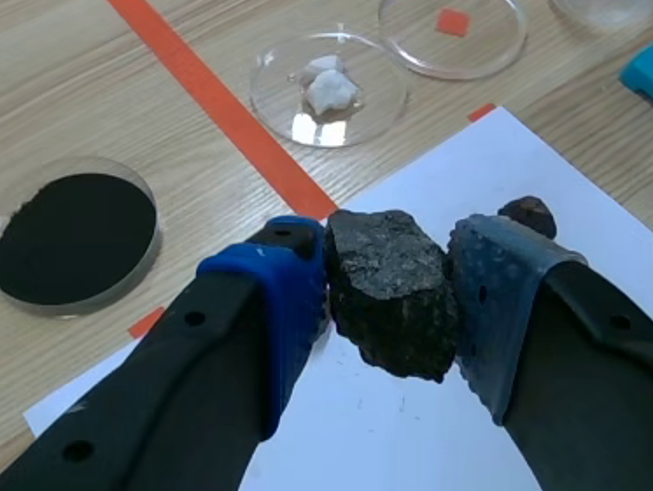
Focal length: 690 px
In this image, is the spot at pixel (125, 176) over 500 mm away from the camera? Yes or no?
no

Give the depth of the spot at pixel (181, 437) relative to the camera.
89 mm

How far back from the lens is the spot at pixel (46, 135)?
389 mm

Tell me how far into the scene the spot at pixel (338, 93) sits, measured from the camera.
387 mm

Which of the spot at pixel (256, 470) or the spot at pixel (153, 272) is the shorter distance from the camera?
the spot at pixel (256, 470)

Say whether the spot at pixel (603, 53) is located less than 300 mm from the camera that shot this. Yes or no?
no

